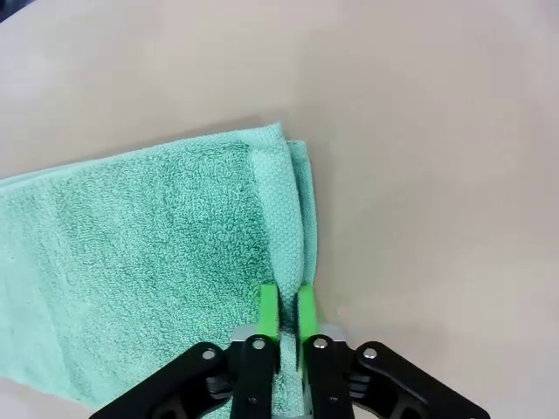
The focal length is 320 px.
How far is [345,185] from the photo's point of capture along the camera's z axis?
144 millimetres

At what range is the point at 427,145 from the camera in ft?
0.45

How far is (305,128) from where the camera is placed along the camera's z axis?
13.9 cm

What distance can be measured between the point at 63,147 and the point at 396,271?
0.641 ft

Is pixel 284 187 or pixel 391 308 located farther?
pixel 391 308

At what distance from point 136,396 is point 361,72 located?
0.15 metres

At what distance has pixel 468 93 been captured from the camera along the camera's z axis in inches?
5.05

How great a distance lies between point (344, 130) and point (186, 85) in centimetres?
7.8

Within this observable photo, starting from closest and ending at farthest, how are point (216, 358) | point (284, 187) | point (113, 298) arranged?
1. point (216, 358)
2. point (284, 187)
3. point (113, 298)

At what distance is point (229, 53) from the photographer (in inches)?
5.25

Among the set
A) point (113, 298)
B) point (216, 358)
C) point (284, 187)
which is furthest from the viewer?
point (113, 298)

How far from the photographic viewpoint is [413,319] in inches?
6.18

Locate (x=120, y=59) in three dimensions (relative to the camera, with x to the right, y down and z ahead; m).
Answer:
(-0.084, -0.082, 0.136)

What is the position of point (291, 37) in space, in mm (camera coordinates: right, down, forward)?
(5, -82, 130)

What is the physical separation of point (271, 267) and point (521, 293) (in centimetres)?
15.2

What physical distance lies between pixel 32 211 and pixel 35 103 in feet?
0.22

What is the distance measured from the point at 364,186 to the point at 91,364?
20.0 cm

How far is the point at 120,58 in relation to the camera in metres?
0.14

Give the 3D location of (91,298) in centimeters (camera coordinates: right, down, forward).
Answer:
(-10.8, 4.7, 15.3)

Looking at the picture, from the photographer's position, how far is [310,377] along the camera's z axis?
84 mm

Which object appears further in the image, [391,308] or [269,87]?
[391,308]

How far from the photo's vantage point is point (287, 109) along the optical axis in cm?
13.8

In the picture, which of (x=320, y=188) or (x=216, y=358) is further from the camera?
(x=320, y=188)
